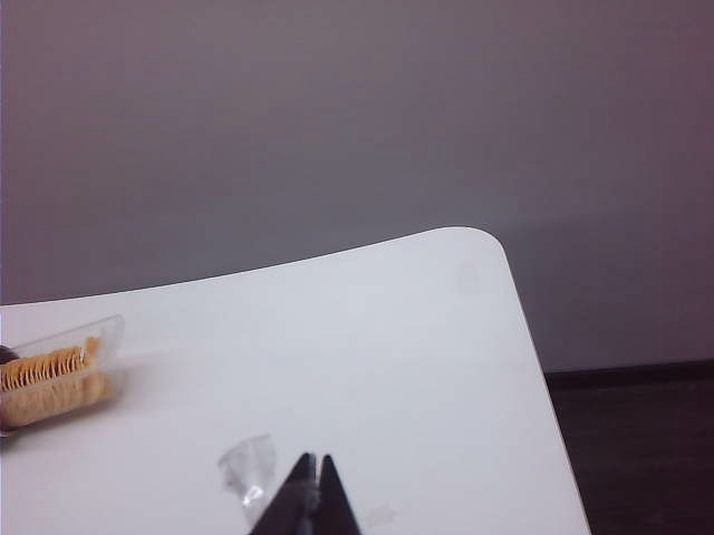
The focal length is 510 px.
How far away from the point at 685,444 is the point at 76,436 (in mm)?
1096

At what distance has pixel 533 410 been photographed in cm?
31.6

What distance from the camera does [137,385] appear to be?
404mm

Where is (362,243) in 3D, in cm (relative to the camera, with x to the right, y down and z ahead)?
(-0.2, -3.9, 89.1)

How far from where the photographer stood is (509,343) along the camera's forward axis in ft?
1.187

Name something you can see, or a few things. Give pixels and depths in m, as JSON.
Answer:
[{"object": "container", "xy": [61, 373], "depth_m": 0.365}]

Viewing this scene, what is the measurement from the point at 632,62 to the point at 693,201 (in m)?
0.273

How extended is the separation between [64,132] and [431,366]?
71.0 cm

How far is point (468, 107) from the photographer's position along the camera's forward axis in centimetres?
72.5

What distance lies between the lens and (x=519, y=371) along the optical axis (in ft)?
1.120

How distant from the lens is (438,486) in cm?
29.1

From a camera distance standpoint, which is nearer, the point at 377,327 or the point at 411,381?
the point at 411,381

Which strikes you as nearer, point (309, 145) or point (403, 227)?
point (309, 145)

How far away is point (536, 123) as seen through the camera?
0.735m

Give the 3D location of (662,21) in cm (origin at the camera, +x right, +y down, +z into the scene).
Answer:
(37.7, -30.8, 64.0)

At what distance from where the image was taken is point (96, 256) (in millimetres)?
940

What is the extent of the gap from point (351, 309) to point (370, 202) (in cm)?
43.4

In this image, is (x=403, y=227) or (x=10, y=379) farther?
(x=403, y=227)
